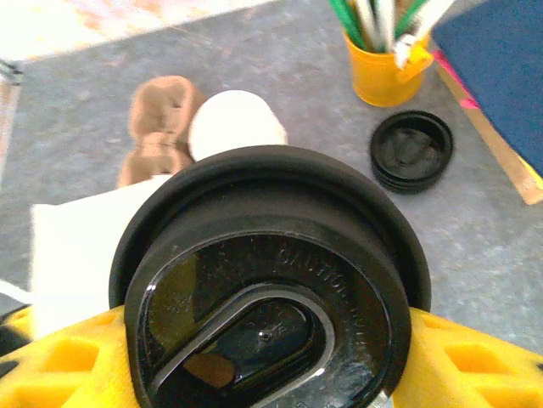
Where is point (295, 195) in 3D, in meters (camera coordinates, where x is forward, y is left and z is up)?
(0.079, -0.005, 0.001)

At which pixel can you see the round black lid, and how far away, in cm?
(271, 280), 8.0 cm

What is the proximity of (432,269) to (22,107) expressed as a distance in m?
0.840

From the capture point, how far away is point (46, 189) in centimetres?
62.8

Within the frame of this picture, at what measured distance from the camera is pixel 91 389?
0.059 metres

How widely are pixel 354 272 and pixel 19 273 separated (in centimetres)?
72.8

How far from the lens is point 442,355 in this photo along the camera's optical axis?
0.066 m

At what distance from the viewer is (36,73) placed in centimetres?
71.3

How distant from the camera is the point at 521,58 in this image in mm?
345

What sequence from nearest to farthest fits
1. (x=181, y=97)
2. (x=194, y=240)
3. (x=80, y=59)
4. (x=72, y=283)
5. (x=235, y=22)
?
(x=194, y=240), (x=72, y=283), (x=181, y=97), (x=235, y=22), (x=80, y=59)

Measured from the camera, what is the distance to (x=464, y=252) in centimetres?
38.5

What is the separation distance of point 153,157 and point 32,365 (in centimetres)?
44.4

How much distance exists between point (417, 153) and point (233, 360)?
35.2cm

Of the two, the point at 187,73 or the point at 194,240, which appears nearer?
the point at 194,240

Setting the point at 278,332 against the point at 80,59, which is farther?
the point at 80,59

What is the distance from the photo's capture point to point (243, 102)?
334 mm

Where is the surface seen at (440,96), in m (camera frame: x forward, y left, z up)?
(0.431, -0.217, 0.137)

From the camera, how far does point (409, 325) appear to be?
77mm
